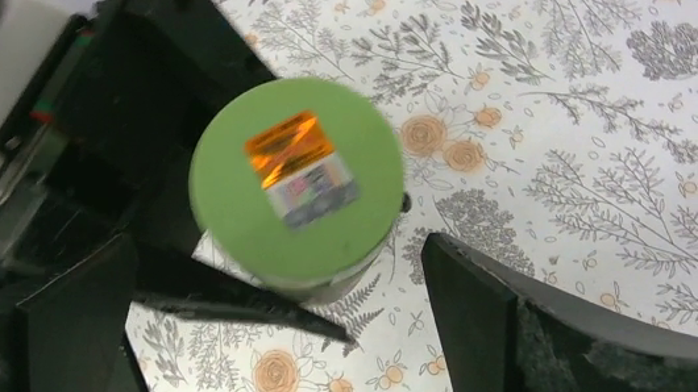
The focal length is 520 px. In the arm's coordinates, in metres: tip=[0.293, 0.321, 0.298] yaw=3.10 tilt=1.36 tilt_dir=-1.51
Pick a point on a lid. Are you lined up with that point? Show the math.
Lid: at (295, 176)
Spot straight below the gripper: (275, 248)
Offset right in the image ≈ 0.020 m
Offset up in the image ≈ 0.004 m
Image right, in the arm's axes = (cos(yaw), sin(yaw)) = (cos(3.10), sin(3.10)) = (-0.999, 0.042)
Image up, in the arm's axes = (-sin(yaw), cos(yaw)) = (-0.042, -0.999)
Move = offset right × image right + offset up × image up = 0.020 × (-0.999, 0.042) + 0.004 × (-0.042, -0.999) = (-0.020, -0.003) m
Target = tip + move = (0.293, 0.321) + (-0.020, -0.003) = (0.273, 0.318) m
Length of the move = √((-0.020)² + (-0.003)²) = 0.02022 m
Lined up (within 0.02 m)? 0.02022 ≥ 0.02, so no
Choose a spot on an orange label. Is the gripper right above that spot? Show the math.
Orange label: at (290, 146)
Spot straight below the gripper: (275, 248)
Offset right in the image ≈ 0.020 m
Offset up in the image ≈ 0.011 m
Image right, in the arm's axes = (cos(yaw), sin(yaw)) = (cos(3.10), sin(3.10)) = (-0.999, 0.042)
Image up, in the arm's axes = (-sin(yaw), cos(yaw)) = (-0.042, -0.999)
Move = offset right × image right + offset up × image up = 0.020 × (-0.999, 0.042) + 0.011 × (-0.042, -0.999) = (-0.020, -0.010) m
Target = tip + move = (0.293, 0.321) + (-0.020, -0.010) = (0.273, 0.311) m
Length of the move = √((-0.020)² + (-0.010)²) = 0.022 m
Lined up (within 0.02 m)? 0.022 ≥ 0.02, so no
